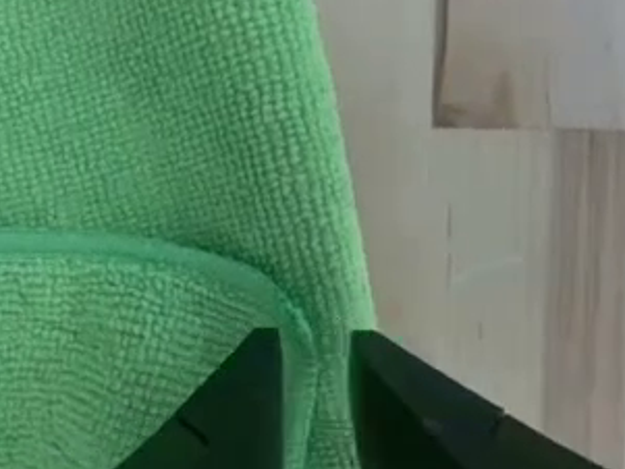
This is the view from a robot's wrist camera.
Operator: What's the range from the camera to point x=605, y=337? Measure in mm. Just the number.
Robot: 149
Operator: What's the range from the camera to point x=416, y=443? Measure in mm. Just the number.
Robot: 77
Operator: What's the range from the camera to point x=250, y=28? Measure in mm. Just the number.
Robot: 111
